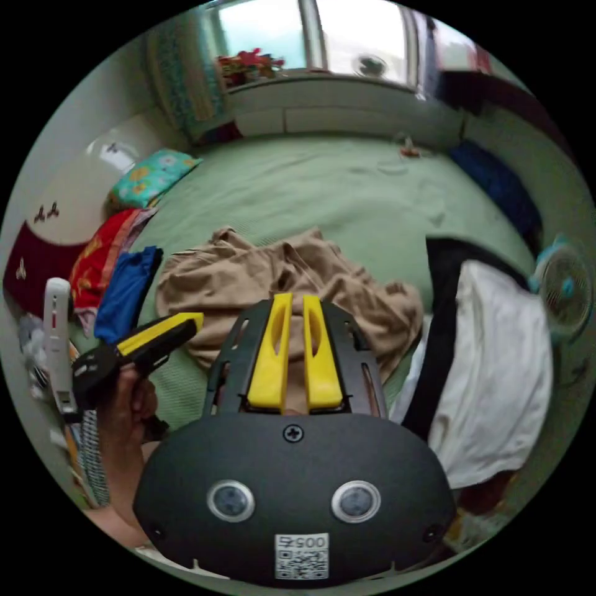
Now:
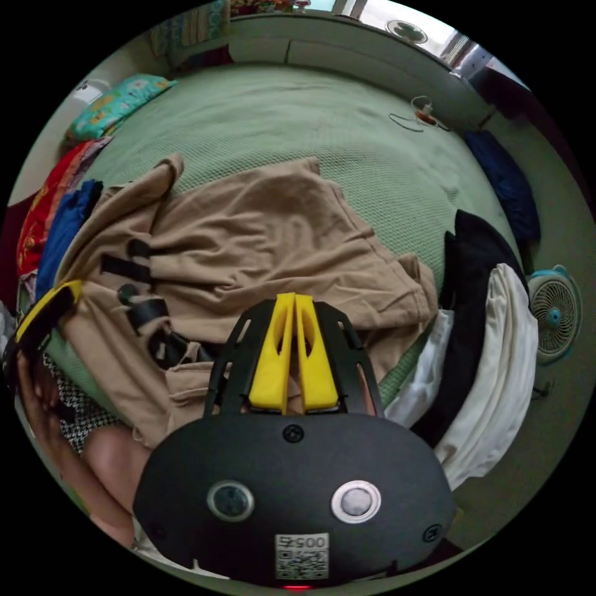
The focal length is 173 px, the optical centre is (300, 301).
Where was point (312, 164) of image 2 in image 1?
[316, 232]
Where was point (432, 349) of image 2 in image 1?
[422, 346]
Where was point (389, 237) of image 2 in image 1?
[379, 273]
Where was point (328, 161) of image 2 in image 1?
[328, 227]
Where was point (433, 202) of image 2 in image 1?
[418, 234]
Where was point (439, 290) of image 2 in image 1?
[430, 304]
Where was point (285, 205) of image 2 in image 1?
[301, 265]
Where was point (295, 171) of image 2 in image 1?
[304, 240]
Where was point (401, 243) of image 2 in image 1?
[389, 275]
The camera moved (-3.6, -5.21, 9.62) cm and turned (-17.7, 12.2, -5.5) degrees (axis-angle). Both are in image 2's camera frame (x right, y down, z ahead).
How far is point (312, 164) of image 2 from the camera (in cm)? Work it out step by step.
Match in image 1: (316, 232)
Lens distortion: too large to triangulate
Estimated depth ~ 23.1 cm
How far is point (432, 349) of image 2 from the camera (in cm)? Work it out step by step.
Match in image 1: (422, 346)
Lens distortion: too large to triangulate
Estimated depth ~ 17.8 cm
